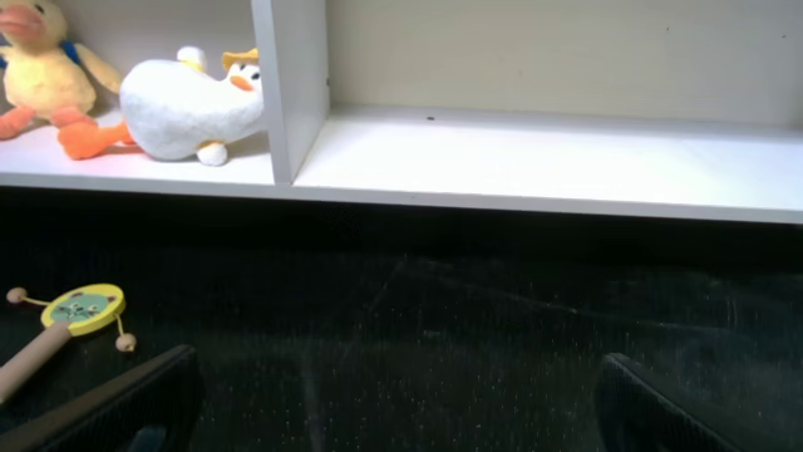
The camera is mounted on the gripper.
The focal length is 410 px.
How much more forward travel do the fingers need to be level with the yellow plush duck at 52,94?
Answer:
Close to 11.7 in.
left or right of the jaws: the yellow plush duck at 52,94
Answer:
That's left.
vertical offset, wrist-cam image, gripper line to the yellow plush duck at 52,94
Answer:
0.3 in up.
